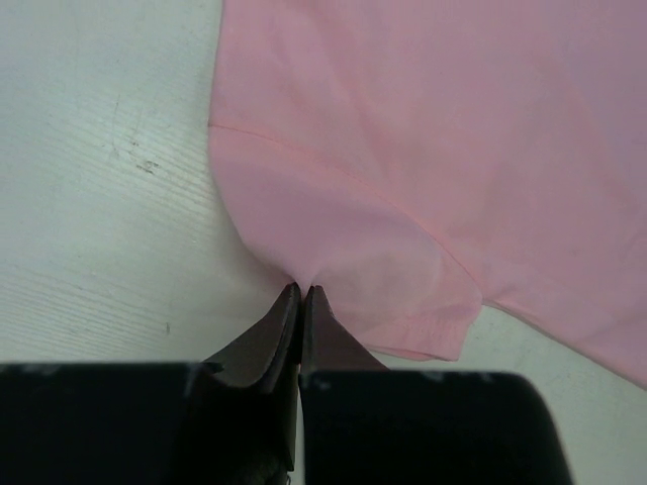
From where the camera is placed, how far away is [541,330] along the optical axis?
25.8cm

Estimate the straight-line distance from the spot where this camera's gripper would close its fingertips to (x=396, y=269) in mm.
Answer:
79

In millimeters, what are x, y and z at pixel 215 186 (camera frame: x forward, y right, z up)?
(203, -54, 31)

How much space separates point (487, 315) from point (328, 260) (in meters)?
0.118

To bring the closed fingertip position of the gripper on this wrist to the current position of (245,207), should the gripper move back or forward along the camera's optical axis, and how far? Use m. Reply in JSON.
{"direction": "forward", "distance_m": 0.053}

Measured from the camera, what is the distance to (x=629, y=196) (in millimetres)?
279

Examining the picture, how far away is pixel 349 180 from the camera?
217 mm

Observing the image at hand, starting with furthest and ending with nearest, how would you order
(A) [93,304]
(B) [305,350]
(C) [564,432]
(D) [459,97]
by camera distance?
(C) [564,432]
(D) [459,97]
(A) [93,304]
(B) [305,350]

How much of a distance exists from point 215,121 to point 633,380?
0.332 m

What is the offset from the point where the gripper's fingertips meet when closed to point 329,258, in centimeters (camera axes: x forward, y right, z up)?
(5.3, 0.9, 1.1)

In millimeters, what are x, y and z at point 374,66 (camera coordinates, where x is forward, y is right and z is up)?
(221, 30, 101)

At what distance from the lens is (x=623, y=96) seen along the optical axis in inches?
10.93

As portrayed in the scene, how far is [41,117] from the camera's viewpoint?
182mm

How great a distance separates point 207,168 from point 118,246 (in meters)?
0.057

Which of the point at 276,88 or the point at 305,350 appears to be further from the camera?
the point at 276,88

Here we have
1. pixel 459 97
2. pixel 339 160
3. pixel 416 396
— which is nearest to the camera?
pixel 416 396

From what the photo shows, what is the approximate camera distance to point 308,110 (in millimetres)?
210

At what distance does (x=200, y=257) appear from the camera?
202mm

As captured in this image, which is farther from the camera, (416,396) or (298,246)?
(298,246)

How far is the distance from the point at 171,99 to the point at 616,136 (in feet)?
0.959

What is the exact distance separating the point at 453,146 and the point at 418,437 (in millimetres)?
232

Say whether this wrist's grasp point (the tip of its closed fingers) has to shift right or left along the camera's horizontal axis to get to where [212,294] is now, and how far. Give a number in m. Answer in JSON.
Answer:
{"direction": "left", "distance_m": 0.051}

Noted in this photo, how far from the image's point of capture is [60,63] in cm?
18.4

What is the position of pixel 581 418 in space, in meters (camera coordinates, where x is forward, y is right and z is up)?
(0.271, 0.180, -0.119)

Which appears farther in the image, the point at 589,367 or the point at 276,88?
the point at 589,367

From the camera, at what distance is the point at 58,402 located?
0.031 m

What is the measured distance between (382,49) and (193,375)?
0.755ft
